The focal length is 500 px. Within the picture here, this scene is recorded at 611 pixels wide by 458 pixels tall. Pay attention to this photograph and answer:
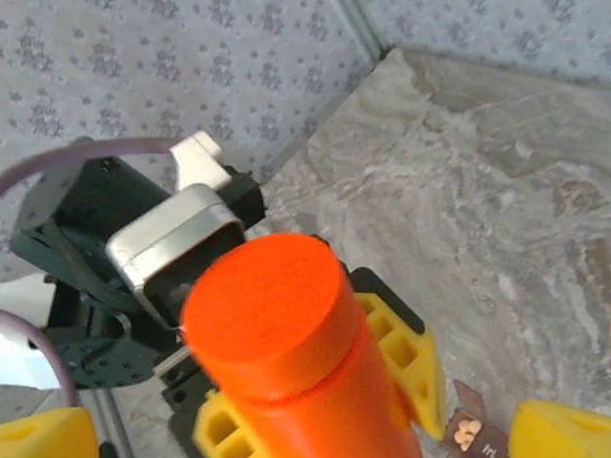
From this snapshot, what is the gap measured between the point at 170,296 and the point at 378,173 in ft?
1.81

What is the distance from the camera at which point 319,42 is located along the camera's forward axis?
844 mm

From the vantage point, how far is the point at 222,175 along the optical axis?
188 millimetres

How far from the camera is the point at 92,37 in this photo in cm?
66.1

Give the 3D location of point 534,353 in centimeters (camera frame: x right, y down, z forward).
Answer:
(20.7, 11.3, 44.5)

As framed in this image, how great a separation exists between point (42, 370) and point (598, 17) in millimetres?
600

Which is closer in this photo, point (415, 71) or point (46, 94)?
point (46, 94)

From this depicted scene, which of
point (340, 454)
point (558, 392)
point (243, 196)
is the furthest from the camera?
point (558, 392)

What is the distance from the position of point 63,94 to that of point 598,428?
28.90 inches

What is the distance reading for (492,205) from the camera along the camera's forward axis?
560 millimetres

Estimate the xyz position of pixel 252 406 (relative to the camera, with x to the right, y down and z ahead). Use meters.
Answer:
(-0.015, 0.051, 0.141)

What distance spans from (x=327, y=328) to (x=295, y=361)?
0.039 feet

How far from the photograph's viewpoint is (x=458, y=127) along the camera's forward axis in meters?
0.66

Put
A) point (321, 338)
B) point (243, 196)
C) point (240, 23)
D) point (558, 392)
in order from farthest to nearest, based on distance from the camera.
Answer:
point (240, 23) → point (558, 392) → point (243, 196) → point (321, 338)

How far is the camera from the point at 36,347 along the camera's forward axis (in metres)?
0.28

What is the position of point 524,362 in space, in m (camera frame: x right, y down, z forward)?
(0.198, 0.121, 0.446)

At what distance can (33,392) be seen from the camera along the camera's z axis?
81.9cm

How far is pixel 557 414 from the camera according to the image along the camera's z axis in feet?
0.27

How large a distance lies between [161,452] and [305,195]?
1.323ft

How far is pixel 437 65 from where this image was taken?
757 mm

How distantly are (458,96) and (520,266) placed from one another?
29.2 cm

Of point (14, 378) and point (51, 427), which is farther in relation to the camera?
point (14, 378)

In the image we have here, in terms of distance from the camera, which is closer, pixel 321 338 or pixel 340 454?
pixel 321 338
